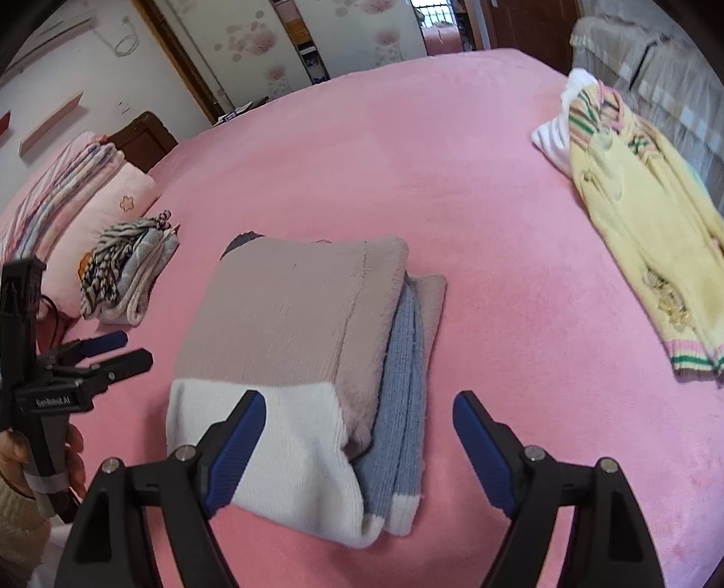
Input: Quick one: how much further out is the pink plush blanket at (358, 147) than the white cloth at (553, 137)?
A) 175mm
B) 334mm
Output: A
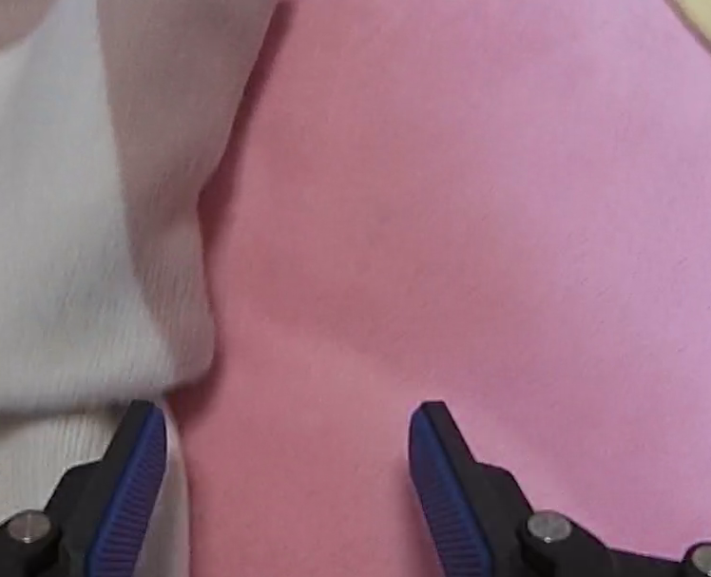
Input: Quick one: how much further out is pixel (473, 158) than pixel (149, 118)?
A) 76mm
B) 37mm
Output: B
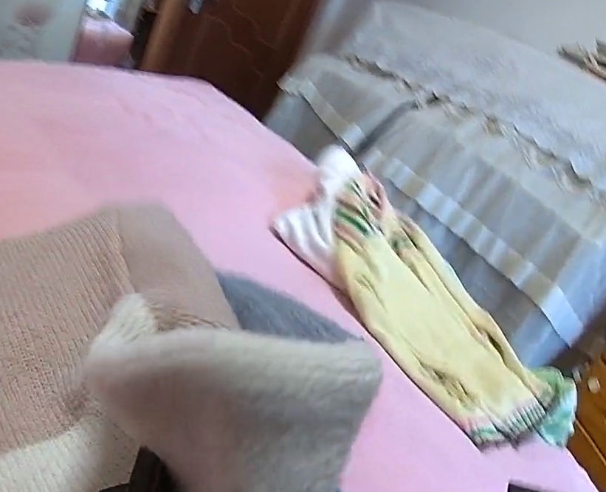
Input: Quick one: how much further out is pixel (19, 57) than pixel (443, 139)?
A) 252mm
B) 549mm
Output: A
